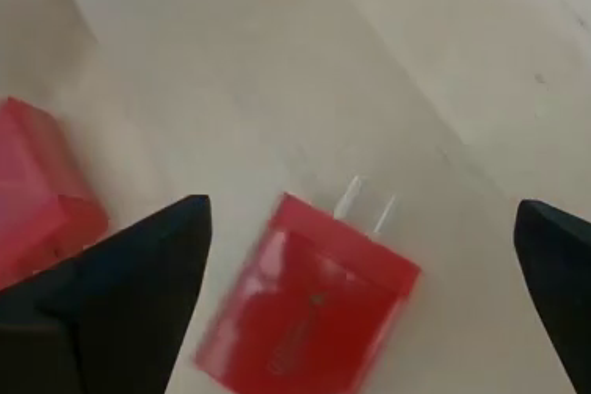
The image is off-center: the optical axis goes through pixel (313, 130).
- In cm, what are the coordinates of the red charger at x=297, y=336 in a camera-aligned frame (x right, y up, z backward) whose origin is the gripper's fingertip point?
= [-1.5, -3.7, -2.8]
